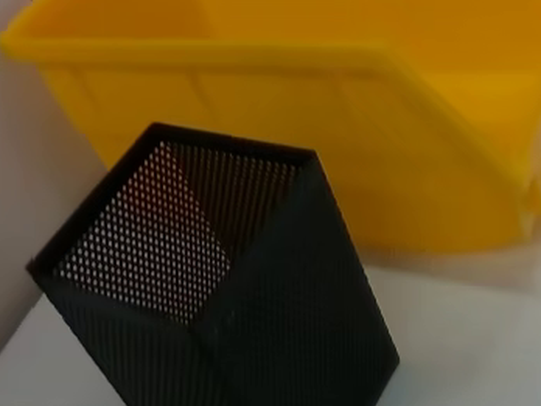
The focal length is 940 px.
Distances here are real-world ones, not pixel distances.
The distance of pixel [450, 363] from pixel [362, 50] is about 12.5 cm.
The range offset of pixel [406, 50] beyond pixel [100, 308] is 18.6 cm.
Relative to the camera, pixel [450, 363] sits at a depth of 35.8 cm.
The estimated depth of pixel [62, 95] from the camera is 41.3 cm.
The depth of pixel [474, 131] is 32.6 cm.
From pixel [100, 308] to pixel [62, 95] it is 15.7 cm.
The z-distance from the camera to pixel [207, 332] is 26.3 cm.
The distance from the camera to pixel [362, 50] is 30.8 cm.
